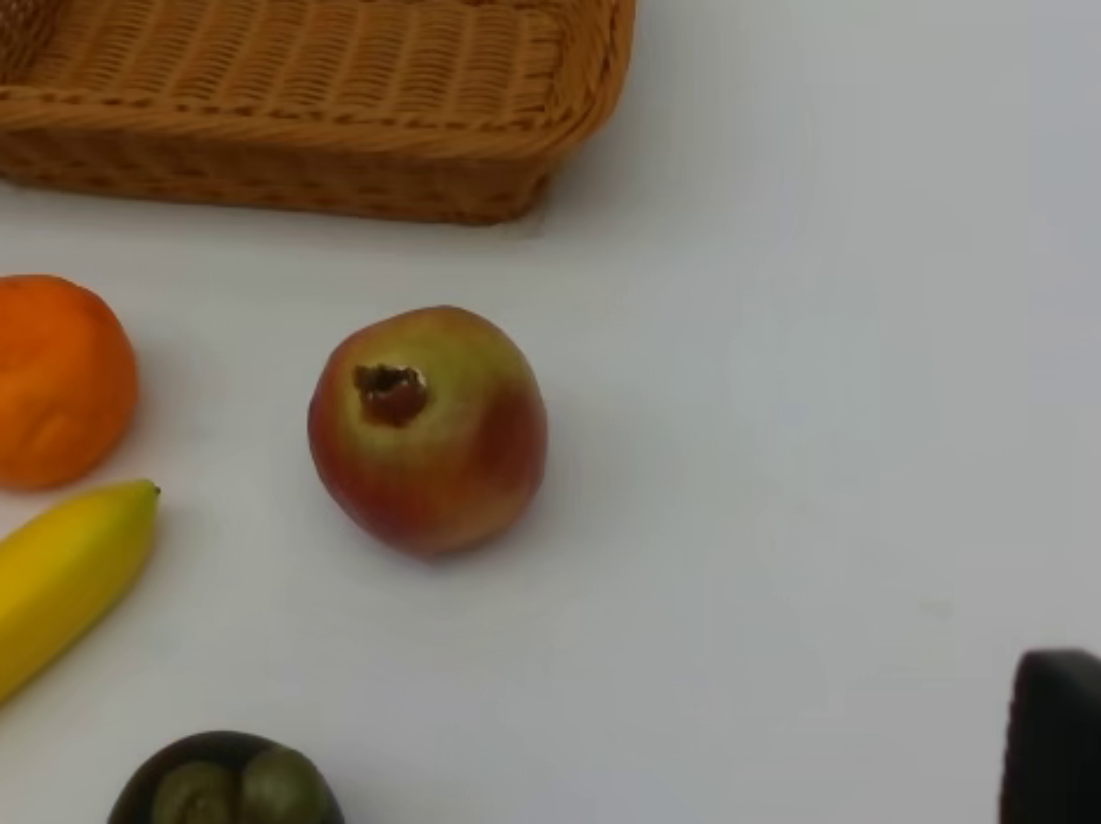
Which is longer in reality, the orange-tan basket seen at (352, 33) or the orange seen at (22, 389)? orange-tan basket
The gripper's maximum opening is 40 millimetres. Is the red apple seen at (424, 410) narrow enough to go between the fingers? No
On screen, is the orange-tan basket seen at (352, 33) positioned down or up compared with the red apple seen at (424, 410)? up
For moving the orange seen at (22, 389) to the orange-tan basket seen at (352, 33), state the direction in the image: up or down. up
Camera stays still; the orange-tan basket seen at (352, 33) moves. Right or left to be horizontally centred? right
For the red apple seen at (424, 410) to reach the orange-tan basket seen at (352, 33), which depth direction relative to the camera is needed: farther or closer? farther
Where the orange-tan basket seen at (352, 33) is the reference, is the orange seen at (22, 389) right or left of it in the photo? left
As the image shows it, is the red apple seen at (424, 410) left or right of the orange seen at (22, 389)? right
